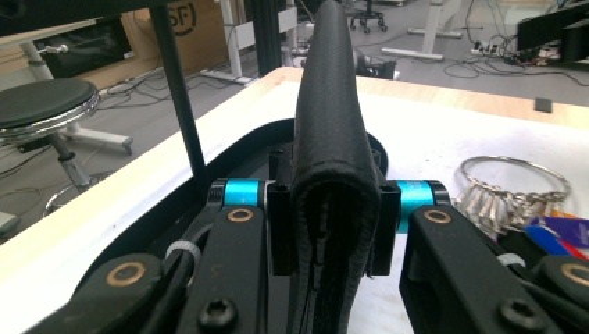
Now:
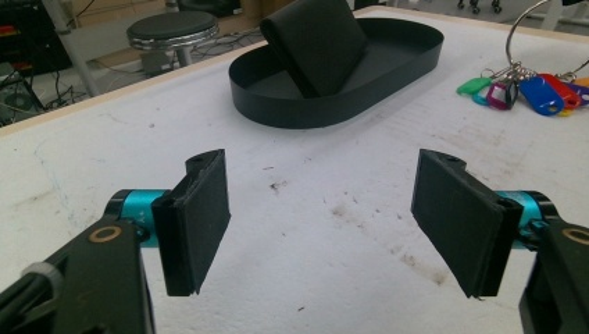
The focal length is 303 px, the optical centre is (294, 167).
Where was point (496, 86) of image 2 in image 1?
hidden
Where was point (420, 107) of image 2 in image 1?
[393, 300]
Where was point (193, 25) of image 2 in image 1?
[65, 101]
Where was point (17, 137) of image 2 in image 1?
out of view
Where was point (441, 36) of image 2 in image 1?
[382, 150]
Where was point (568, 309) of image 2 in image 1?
on the gripper
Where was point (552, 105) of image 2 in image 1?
hidden
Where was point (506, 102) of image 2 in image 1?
hidden
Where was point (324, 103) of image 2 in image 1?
out of view
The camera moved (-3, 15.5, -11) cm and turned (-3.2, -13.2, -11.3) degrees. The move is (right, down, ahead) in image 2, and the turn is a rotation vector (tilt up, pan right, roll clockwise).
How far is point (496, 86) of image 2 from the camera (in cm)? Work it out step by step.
Match in image 1: hidden, so can't triangulate
Estimated depth ≈ 30.4 cm
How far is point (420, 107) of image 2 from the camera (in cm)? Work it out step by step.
Match in image 1: (393, 300)
Lens distortion: small
With the camera's turn undone = (393, 300) rotated by (3.2, 13.2, 11.3) degrees = (444, 317)
Shift in y = 317 - 107 = 210 px
Pixels from centre = 317 - 167 = 150 px
Depth = (focal length · move down - pixels from centre · move ahead) / shift = (303 · 15.5 - 150 · (-11)) / 210 = (4696.5 - (-1650)) / 210 = 6346.5 / 210 = 30.2 cm
